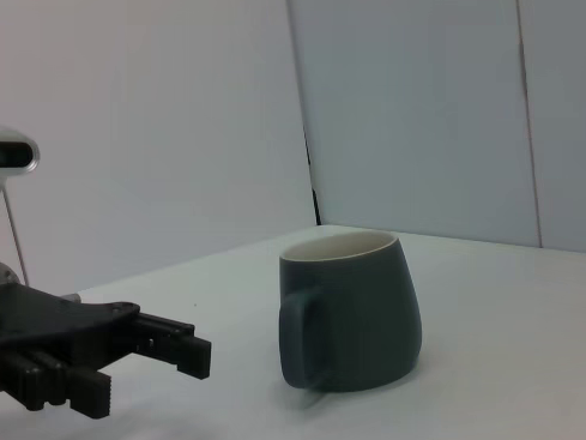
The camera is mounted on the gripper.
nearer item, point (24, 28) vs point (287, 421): point (287, 421)
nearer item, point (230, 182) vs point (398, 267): point (398, 267)
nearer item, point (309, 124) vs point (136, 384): point (136, 384)
